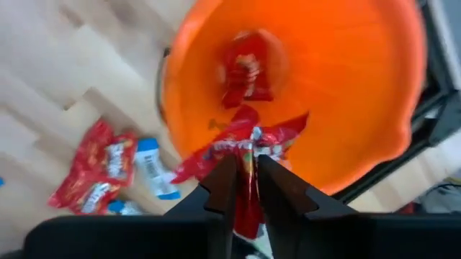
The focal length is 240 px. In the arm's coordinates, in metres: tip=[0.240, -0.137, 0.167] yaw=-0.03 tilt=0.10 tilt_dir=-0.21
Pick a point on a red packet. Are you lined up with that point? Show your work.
Red packet: pixel (246, 171)
Going straight down, the gripper lands at: (252, 167)
Offset right in the picture ~ -0.004 m
Offset up in the picture ~ 0.005 m
Picture right, in the arm's axes = (cos(yaw), sin(yaw)) = (cos(-0.03), sin(-0.03)) = (1.000, -0.030)
Picture up, in the arm's axes = (-sin(yaw), cos(yaw)) = (0.030, 1.000)
Move = offset right * picture right + offset up * picture up = -0.004 * (1.000, -0.030) + 0.005 * (0.030, 1.000) = (-0.004, 0.005) m
New position = tip + move = (0.240, -0.137) + (-0.004, 0.005) = (0.236, -0.132) m
Length of the move = sqrt((-0.004)**2 + 0.005**2) = 0.006 m
Lined up (within 0.02 m)? 0.006 < 0.02, so yes
